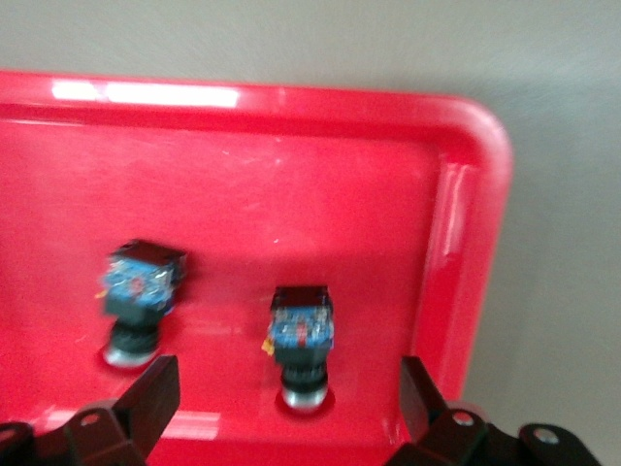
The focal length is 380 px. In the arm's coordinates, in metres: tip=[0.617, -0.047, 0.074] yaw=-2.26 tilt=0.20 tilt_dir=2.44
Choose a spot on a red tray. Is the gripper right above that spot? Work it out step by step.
Red tray: at (370, 194)
Where the gripper would land: (295, 324)
Gap right in the picture ≈ 0.043 m
Gap up in the picture ≈ 0.067 m
Picture right, in the arm's axes = (cos(yaw), sin(yaw)) = (cos(-2.26), sin(-2.26)) = (-0.636, -0.772)
Picture up, in the arm's axes = (-sin(yaw), cos(yaw)) = (0.772, -0.636)
Move = gap right * picture right + gap up * picture up = 0.043 * (-0.636, -0.772) + 0.067 * (0.772, -0.636) = (0.024, -0.076) m
Goal = tip + move = (0.617, -0.047) + (0.024, -0.076) = (0.641, -0.123) m
Distance to move = sqrt(0.024^2 + (-0.076)^2) = 0.080 m
Lined up (within 0.02 m)? 0.080 >= 0.02, so no
